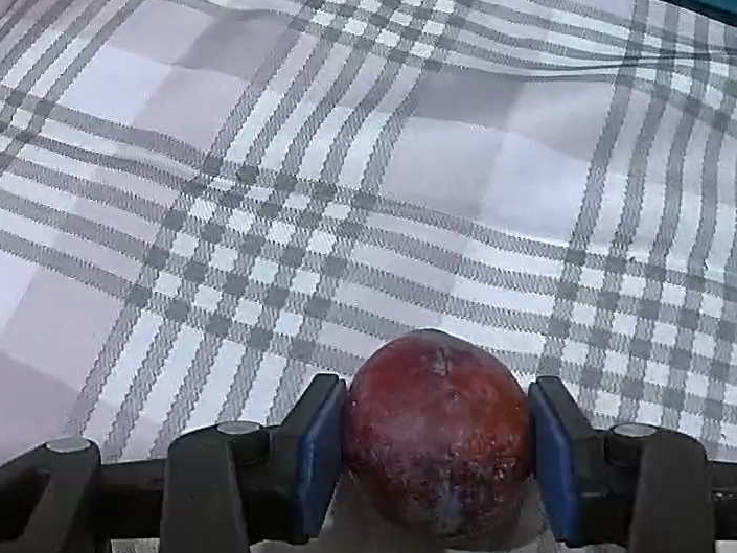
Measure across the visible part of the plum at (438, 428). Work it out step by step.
Real span ≈ 4.0 cm
Endpoints: (438, 331), (438, 546)
Span in the image = 546 - 331 = 215 px
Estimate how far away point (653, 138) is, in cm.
21.3
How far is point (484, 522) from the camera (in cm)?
12.8
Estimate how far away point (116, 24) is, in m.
0.222
